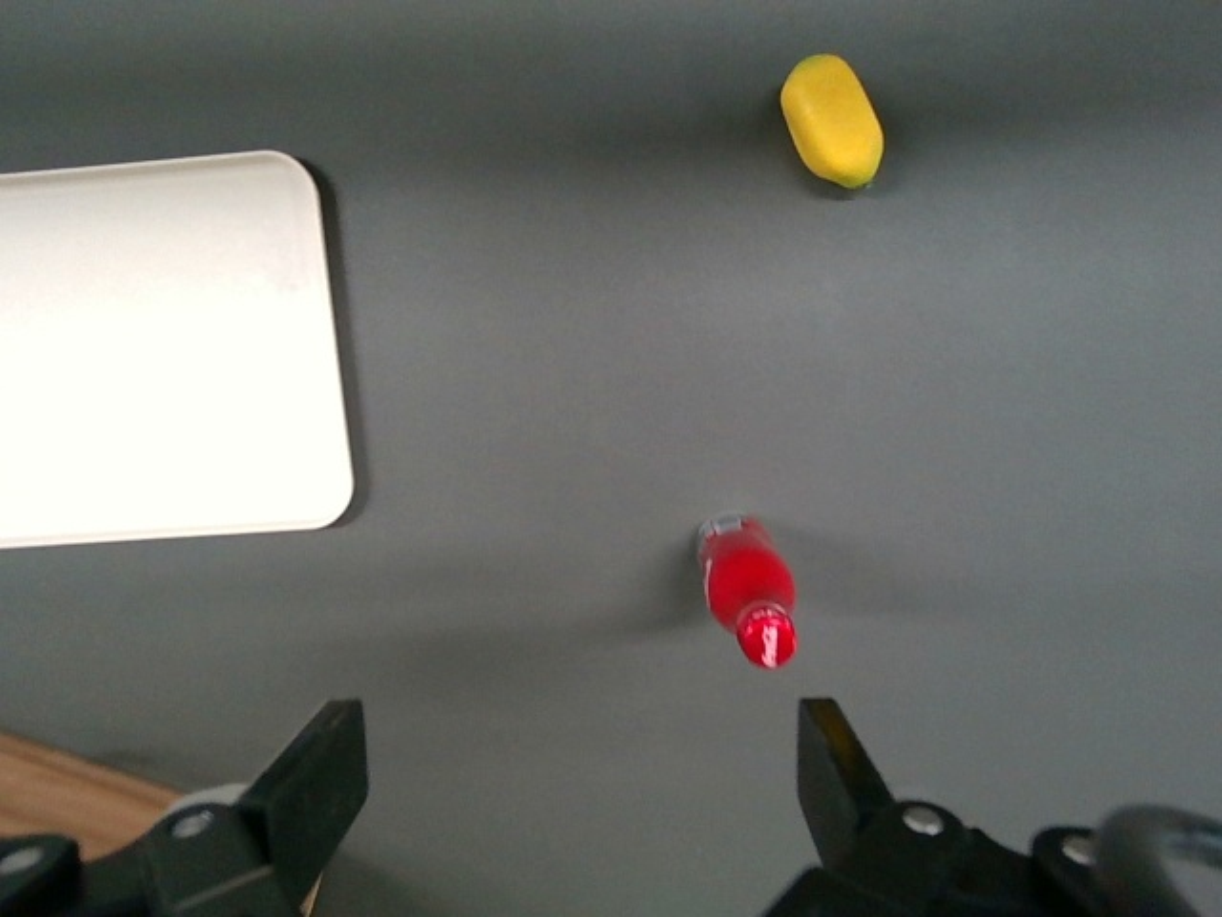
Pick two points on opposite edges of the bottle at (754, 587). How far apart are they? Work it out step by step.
True size ≈ 5.2 cm
Edge pixels: (710, 610), (788, 571)
Size in the image = √((788 - 710)² + (610 - 571)²) = 87 px
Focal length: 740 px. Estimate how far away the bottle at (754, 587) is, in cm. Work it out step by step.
Distance from the camera = focal length · true size / size in the image = 740 · 5.2 / 87 = 44.2 cm
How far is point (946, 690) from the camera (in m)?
0.546
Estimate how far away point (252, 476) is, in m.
0.541
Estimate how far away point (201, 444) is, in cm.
54.0
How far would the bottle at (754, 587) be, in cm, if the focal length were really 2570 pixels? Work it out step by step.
Distance from the camera = focal length · true size / size in the image = 2570 · 5.2 / 87 = 153.6 cm
